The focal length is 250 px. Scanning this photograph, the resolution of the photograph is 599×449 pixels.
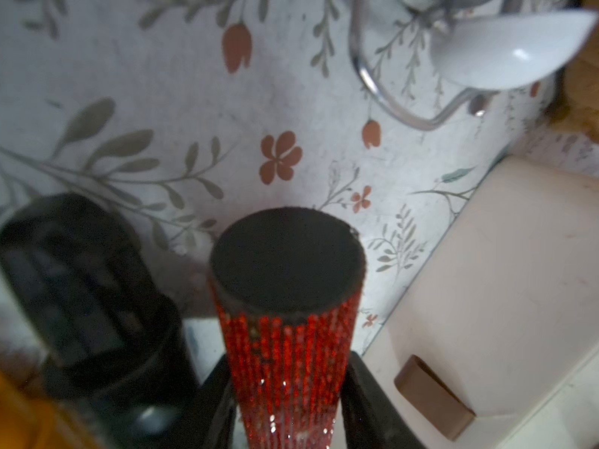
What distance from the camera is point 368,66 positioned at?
0.266ft

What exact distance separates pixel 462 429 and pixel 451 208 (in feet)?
0.363

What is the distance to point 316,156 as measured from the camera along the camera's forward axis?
3.44 inches

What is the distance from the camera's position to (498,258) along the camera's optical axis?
13.8cm

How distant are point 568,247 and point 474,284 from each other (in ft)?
0.138

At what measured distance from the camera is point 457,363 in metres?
0.143

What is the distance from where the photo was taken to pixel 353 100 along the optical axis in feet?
0.277

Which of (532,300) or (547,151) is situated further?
(547,151)

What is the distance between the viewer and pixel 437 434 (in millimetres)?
144

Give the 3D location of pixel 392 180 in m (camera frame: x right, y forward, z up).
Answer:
(0.041, 0.112, 0.018)

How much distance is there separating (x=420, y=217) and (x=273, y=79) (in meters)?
0.104

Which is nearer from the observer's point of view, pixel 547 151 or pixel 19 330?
pixel 19 330

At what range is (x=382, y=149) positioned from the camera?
0.101 meters

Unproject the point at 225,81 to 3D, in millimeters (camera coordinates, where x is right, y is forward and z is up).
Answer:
(-19, 65, 35)

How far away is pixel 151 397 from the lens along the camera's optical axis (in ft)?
0.214

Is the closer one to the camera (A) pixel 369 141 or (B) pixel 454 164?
(A) pixel 369 141

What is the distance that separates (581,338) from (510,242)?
0.149ft

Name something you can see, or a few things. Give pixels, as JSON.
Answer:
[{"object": "microphone", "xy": [288, 330]}]
